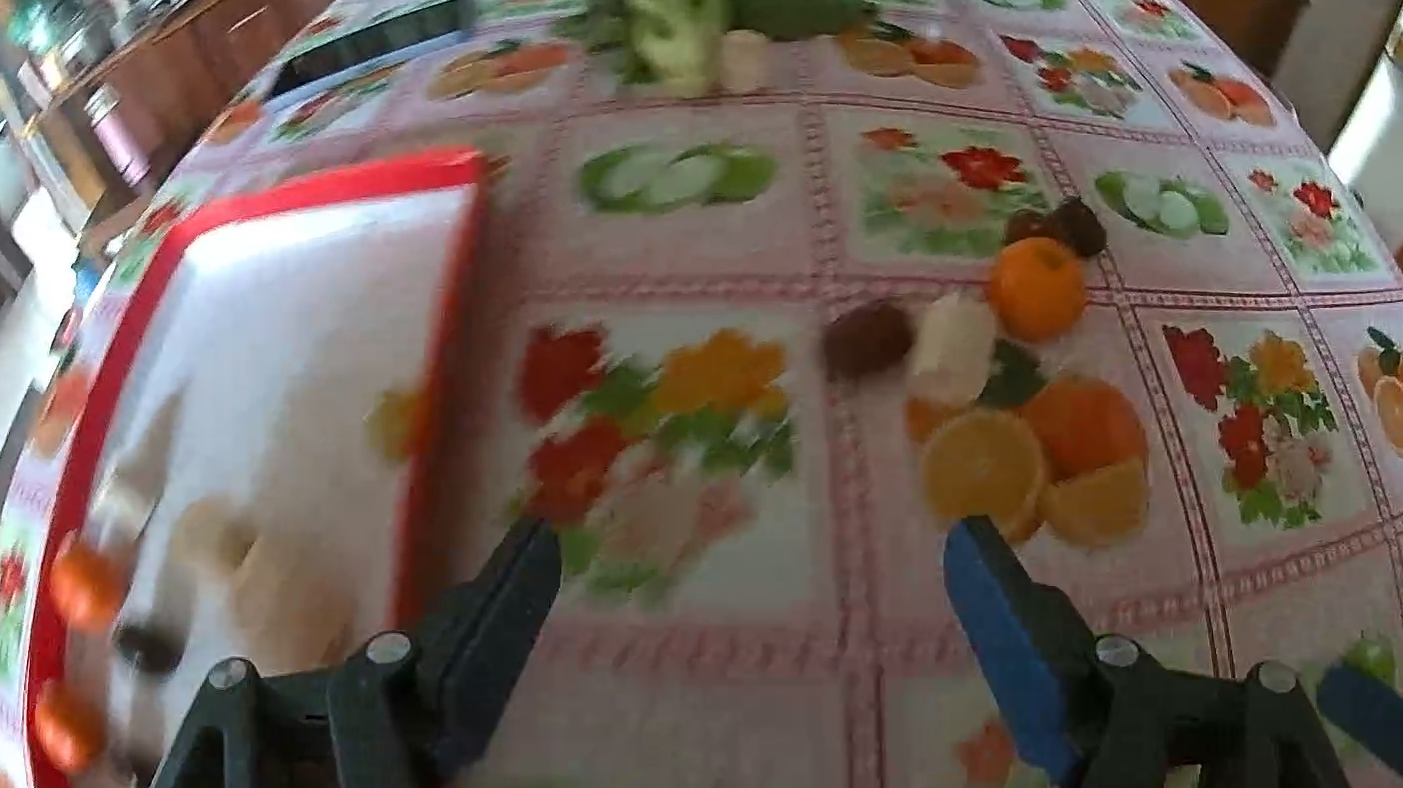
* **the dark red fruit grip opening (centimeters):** 3
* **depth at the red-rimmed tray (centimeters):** 16
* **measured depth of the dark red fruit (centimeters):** 18
